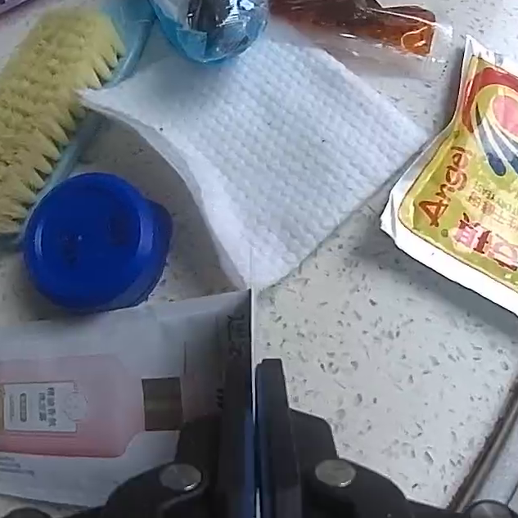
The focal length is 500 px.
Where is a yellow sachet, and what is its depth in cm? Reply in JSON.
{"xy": [493, 195], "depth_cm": 16.5}
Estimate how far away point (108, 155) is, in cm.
18.3
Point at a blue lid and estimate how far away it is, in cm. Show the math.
Location: (93, 239)
Endpoints: (64, 308), (127, 182)
Span in the image = sqrt((127 - 64)^2 + (308 - 182)^2) = 141 px
Real span ≈ 4.5 cm
Depth = focal length * real span / span in the image = 500 * 4.5 / 141 = 16.0 cm
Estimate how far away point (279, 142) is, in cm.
17.8
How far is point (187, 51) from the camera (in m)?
0.174
